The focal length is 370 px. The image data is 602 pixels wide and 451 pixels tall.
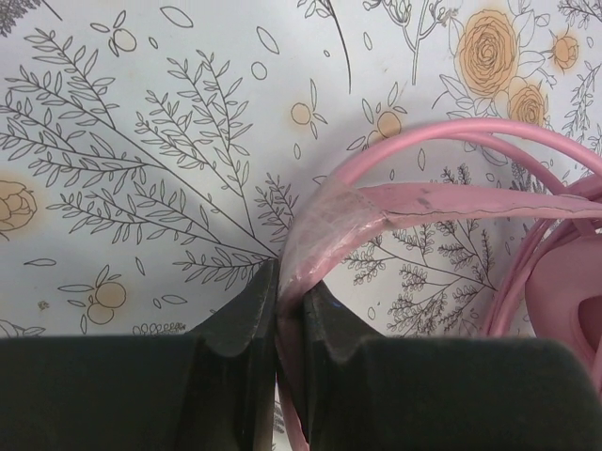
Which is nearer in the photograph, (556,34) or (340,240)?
(340,240)

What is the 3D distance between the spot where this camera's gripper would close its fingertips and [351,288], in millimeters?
37

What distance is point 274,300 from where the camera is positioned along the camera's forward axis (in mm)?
107

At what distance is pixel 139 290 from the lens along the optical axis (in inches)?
5.30

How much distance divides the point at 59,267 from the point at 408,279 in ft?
0.490

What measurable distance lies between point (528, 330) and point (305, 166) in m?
0.180

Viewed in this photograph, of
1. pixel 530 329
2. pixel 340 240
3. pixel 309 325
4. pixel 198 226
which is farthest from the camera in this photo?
pixel 530 329

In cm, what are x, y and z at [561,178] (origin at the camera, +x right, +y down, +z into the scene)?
(15.7, -2.9, 21.4)

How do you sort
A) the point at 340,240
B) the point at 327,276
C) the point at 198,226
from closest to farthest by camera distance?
1. the point at 340,240
2. the point at 198,226
3. the point at 327,276

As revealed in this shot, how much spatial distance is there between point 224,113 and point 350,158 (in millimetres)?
56

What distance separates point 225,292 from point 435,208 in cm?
8.5

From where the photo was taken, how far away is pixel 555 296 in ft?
0.502

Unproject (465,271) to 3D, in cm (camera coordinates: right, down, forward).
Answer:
(9.2, 2.3, 19.8)

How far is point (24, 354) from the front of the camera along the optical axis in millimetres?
33

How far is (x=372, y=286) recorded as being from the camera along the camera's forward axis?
175 mm

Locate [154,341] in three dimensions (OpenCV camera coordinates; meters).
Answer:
(-0.013, 0.011, 0.034)

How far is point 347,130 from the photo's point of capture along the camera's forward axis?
0.154 m

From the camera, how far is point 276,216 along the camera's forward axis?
15.0 cm

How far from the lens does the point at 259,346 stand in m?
0.073

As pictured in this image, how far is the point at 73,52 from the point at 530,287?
0.656ft

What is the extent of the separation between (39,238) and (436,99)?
0.169m

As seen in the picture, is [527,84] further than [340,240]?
Yes

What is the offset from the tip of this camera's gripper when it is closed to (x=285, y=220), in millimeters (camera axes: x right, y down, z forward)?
(-2, -21, 2)

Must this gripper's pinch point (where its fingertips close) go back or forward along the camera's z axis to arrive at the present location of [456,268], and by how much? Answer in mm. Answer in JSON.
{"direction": "forward", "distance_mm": 45}

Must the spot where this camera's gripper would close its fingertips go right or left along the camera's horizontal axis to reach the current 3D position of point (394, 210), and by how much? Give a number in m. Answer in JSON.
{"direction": "right", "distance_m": 0.032}

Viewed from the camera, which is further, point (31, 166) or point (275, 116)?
point (275, 116)

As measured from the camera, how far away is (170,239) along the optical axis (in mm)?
135
